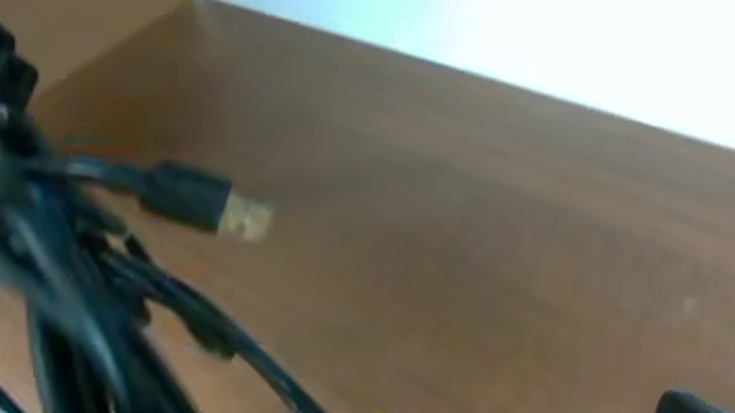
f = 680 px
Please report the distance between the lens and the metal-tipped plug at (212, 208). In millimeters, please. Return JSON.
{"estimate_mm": 168}
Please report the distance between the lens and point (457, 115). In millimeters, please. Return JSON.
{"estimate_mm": 780}
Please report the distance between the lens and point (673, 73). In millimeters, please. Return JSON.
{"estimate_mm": 659}
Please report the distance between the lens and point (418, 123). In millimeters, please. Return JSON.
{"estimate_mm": 781}
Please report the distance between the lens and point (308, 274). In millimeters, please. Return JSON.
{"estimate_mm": 645}
